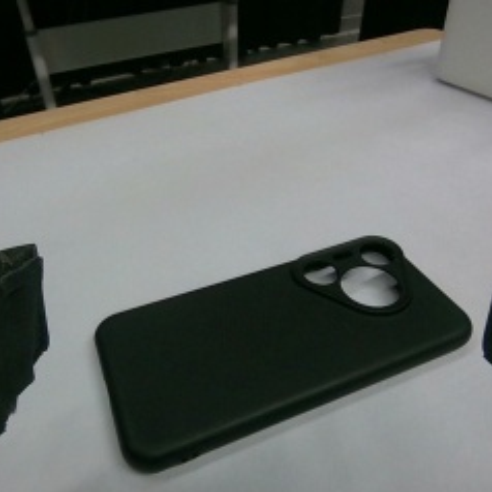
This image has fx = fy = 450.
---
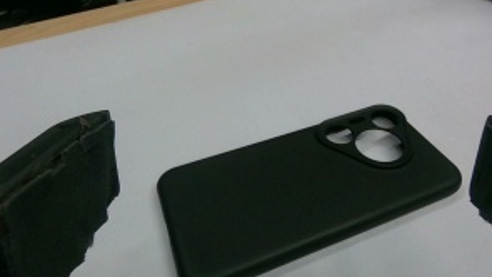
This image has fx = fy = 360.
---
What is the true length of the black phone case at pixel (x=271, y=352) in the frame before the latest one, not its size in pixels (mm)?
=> about 161 mm
